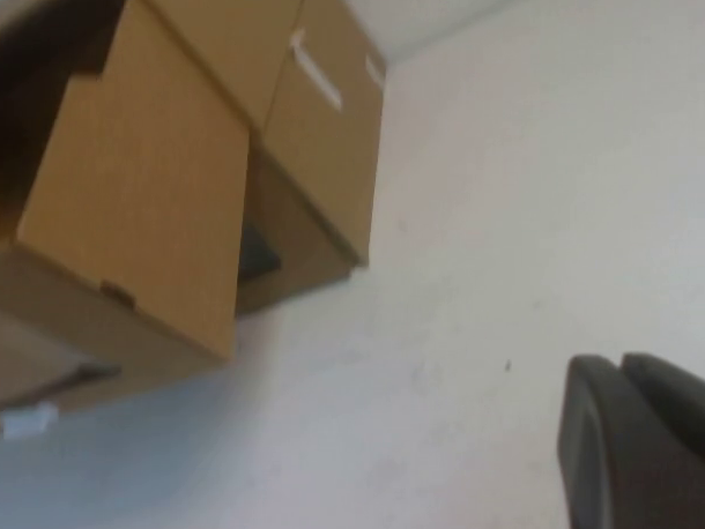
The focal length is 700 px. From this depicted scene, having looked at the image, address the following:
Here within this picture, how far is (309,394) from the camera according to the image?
18.43 inches

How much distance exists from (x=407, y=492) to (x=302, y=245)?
206mm

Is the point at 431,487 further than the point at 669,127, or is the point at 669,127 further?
the point at 669,127

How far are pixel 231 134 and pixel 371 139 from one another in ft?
0.766

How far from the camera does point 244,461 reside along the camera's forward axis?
45.8cm

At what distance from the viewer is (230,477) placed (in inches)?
17.88

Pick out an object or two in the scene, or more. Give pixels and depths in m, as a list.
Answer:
- drawer [148, 208]: 0.340 m

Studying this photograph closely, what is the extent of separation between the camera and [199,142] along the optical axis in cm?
39.8

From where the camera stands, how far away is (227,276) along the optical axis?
38.1 cm

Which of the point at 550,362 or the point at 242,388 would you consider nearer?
the point at 550,362

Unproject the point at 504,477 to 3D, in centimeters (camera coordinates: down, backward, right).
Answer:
(10.6, -34.8, 7.6)

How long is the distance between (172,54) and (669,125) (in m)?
0.317

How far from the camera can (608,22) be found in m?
0.594

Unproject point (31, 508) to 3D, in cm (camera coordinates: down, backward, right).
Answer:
(19.4, -55.1, -25.3)

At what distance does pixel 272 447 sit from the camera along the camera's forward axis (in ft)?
1.483

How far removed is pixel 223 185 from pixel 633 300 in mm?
237

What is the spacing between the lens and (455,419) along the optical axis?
38.8cm

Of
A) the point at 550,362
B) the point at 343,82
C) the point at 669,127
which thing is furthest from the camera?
the point at 343,82
